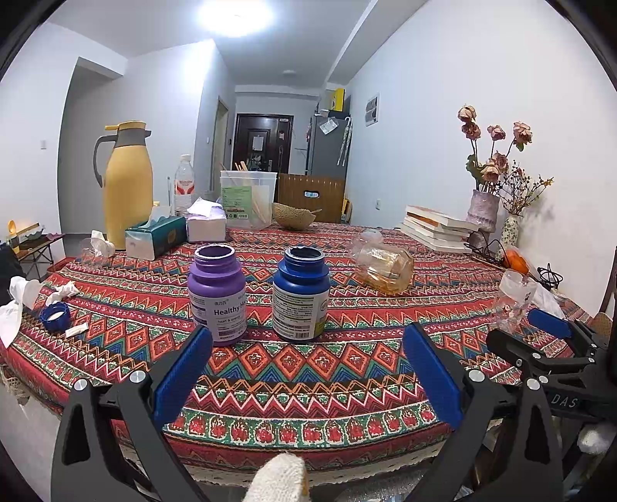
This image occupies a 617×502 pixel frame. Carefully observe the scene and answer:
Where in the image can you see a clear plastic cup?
[515,297]

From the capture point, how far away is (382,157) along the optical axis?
2.00m

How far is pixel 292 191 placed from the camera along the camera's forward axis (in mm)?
1344

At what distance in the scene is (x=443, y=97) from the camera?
1.03m

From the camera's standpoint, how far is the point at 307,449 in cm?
13.7

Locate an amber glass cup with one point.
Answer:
[383, 268]

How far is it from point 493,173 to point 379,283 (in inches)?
23.56

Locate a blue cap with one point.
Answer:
[56,317]

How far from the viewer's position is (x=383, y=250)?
38.5cm

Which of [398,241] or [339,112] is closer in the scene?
[398,241]

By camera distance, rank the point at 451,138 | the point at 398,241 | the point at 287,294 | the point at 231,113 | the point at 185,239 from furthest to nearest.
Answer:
the point at 231,113, the point at 451,138, the point at 398,241, the point at 185,239, the point at 287,294

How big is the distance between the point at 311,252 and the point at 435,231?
2.059 ft

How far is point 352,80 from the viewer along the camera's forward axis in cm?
277.6

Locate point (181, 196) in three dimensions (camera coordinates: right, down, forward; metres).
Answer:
(-0.363, -0.183, 0.602)

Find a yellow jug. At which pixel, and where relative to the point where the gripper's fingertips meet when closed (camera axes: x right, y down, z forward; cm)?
(127, 185), offset (-40.5, -20.2, 27.7)

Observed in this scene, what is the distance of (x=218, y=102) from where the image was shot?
2886 millimetres

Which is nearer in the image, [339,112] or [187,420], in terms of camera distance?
[187,420]

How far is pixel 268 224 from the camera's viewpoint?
748mm

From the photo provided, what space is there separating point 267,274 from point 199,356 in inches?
12.94

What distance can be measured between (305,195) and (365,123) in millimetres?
1717

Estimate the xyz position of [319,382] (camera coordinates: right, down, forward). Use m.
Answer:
(0.012, 0.117, 0.205)

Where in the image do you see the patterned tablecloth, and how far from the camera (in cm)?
(293, 371), 21.6 cm
